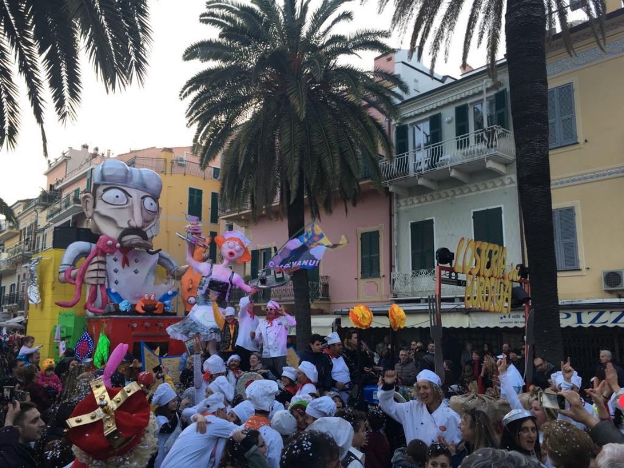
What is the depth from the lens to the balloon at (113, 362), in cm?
421.1
